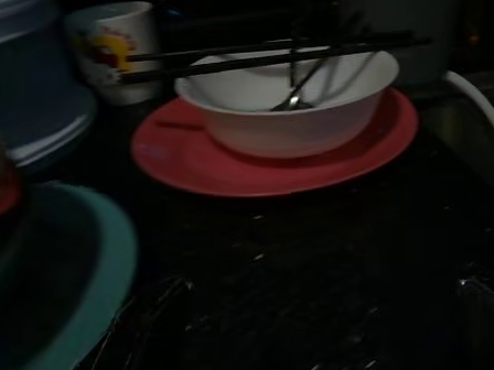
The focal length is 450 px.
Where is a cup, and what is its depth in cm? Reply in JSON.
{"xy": [106, 33], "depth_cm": 41.2}
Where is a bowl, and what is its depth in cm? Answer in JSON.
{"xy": [236, 100], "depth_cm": 36.7}
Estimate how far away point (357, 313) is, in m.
0.22
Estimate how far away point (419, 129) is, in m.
0.36
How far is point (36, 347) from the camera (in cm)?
20.3
